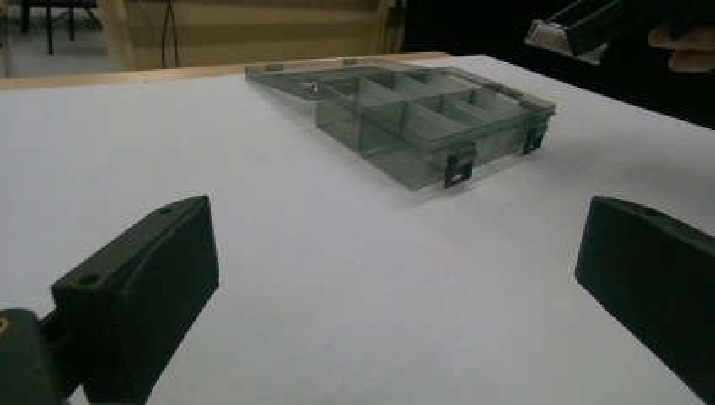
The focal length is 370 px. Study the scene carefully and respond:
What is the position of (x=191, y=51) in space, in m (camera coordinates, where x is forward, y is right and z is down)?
(1.444, -0.659, -0.601)

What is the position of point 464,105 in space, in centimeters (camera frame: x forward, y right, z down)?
(32.2, 9.4, -8.6)

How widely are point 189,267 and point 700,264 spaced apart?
102mm

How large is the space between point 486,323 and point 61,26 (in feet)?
12.400

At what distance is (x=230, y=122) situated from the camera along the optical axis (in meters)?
0.321

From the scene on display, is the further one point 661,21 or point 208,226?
point 661,21

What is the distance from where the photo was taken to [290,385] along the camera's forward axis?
14.1 cm

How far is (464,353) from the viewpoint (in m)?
0.163

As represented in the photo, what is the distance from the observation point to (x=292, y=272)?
0.618 feet

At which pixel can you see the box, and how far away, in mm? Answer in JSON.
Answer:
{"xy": [439, 118], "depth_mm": 287}

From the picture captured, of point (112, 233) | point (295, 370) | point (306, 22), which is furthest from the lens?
point (306, 22)

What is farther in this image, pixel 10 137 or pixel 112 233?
pixel 10 137

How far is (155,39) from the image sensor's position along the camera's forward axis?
1353 millimetres

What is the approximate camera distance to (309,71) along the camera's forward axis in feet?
1.498

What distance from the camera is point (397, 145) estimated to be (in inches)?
10.33

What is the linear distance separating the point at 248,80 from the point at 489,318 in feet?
1.178

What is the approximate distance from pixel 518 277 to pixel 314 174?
0.496ft

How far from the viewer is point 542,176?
316 millimetres
